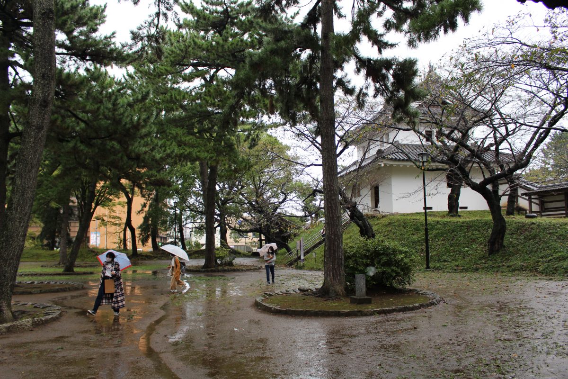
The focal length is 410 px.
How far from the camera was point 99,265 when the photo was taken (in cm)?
3181

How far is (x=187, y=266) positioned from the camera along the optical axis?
86.1 ft

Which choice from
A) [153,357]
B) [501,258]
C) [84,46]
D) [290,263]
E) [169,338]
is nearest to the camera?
[153,357]

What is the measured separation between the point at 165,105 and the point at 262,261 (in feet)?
73.5

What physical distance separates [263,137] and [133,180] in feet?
53.9

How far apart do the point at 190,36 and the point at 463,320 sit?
50.7ft

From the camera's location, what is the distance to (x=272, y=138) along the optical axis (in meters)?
31.7

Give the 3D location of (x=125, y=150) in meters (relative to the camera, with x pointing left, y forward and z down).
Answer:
(5.27, 13.77, -1.28)

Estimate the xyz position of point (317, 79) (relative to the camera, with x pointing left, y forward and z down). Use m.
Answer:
(-1.02, 12.48, -3.31)

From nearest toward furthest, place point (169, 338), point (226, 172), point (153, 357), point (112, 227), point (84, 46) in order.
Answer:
point (153, 357) → point (169, 338) → point (84, 46) → point (226, 172) → point (112, 227)

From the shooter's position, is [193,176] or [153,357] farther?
[193,176]

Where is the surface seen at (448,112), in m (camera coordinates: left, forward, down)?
(-5.32, 13.38, -2.50)

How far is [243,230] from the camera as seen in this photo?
121ft

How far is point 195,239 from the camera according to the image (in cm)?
7331

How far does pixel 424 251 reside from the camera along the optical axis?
20.7 metres

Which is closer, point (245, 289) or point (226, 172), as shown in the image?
point (245, 289)

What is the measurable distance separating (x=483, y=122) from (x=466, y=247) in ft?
27.0

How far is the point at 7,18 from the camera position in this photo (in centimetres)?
1224

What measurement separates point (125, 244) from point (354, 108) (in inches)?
1272

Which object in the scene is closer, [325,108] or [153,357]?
[153,357]

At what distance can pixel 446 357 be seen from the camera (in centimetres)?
566

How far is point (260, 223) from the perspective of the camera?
32469 mm

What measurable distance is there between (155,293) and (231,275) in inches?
313
